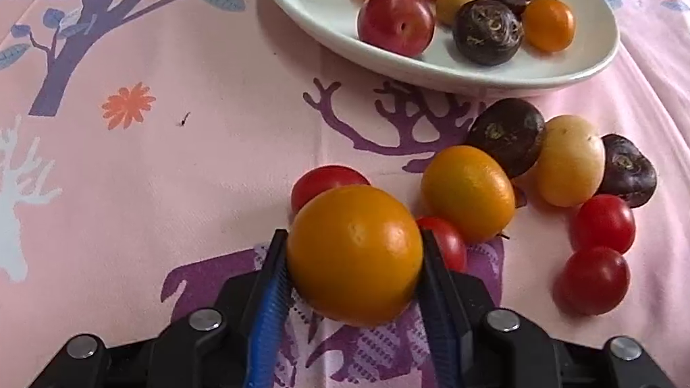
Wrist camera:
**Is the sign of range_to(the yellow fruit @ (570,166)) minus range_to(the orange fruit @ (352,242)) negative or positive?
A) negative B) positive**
B) positive

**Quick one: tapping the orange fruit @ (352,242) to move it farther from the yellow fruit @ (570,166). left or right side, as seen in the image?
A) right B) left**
A) right

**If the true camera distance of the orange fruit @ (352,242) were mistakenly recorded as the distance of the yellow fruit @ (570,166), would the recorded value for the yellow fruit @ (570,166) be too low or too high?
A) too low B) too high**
A) too low

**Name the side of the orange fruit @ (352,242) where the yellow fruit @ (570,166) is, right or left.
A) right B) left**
A) right

